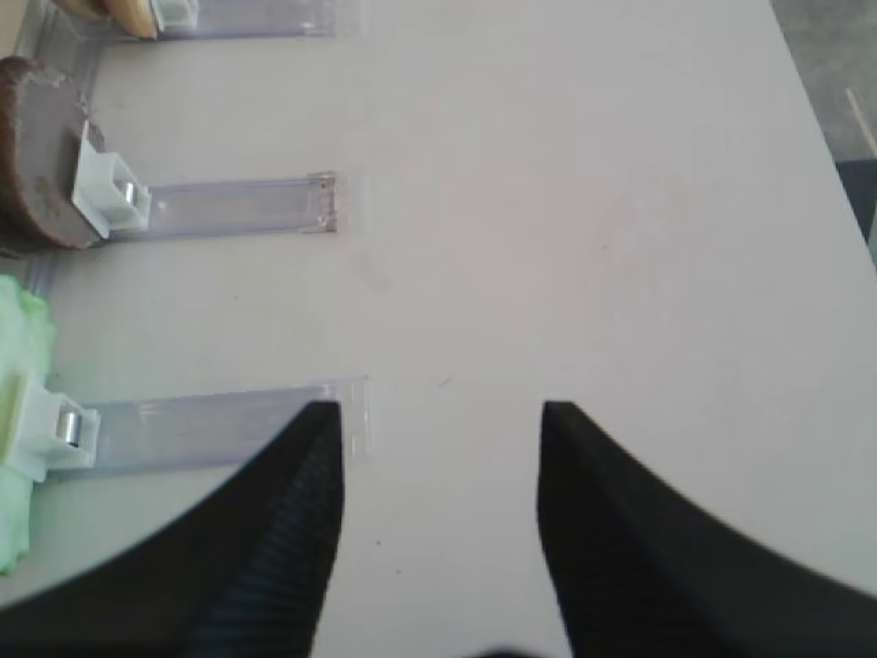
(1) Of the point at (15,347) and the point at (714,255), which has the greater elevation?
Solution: The point at (15,347)
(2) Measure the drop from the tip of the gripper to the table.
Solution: 195 millimeters
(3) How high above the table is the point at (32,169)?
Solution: 74 millimeters
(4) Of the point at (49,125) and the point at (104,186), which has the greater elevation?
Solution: The point at (49,125)
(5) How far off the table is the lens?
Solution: 316 millimeters
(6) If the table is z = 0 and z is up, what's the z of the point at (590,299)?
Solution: 0 millimeters
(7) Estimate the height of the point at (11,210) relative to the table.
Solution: 68 millimeters
